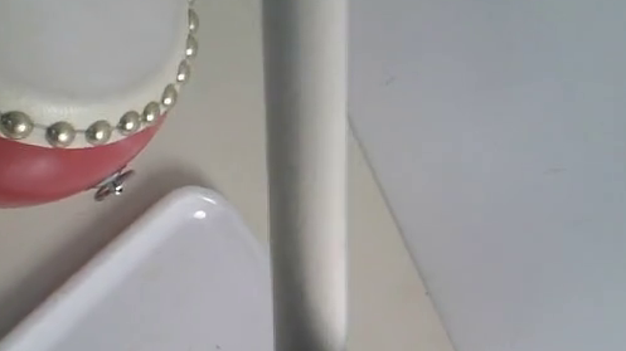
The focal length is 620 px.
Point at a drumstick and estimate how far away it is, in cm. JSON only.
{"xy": [302, 11], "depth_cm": 8.7}
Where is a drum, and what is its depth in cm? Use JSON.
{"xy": [37, 84], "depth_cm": 19.8}
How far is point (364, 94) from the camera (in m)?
0.45
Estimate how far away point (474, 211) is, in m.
0.43
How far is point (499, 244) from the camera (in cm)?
43.2
